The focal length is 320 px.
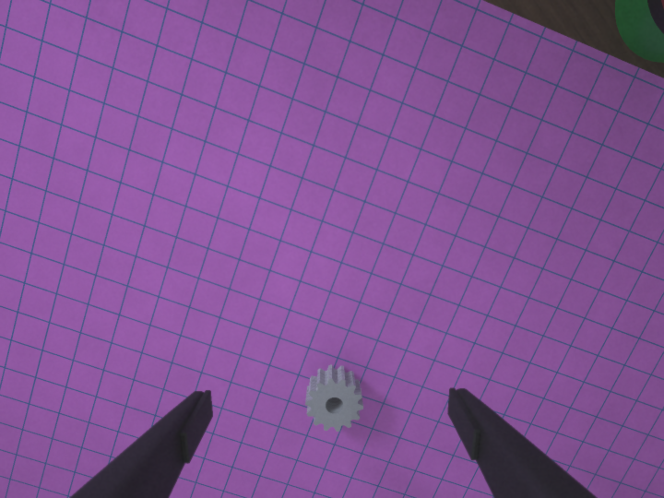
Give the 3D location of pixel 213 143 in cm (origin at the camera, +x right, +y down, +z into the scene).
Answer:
(-5.7, -5.1, 15.5)

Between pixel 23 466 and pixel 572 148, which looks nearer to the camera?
pixel 572 148

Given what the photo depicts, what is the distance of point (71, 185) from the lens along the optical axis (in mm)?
158

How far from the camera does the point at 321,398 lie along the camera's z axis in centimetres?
16.2

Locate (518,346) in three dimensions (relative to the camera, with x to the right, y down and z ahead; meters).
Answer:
(0.101, 0.052, 0.173)

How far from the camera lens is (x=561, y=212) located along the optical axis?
162 millimetres

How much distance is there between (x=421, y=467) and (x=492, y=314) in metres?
0.097

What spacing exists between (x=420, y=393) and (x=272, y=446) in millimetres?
88

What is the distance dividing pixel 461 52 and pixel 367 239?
0.321 ft

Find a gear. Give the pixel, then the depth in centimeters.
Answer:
(334,407), 16.8 centimeters

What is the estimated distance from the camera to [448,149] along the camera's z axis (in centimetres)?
15.7

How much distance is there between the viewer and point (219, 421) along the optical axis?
17.8 cm

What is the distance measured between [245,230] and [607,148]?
0.183 m

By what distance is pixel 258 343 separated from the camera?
0.562 feet

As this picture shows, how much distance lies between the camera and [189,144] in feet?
0.509

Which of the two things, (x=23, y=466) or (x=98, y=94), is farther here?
(x=23, y=466)

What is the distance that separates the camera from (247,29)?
148 mm
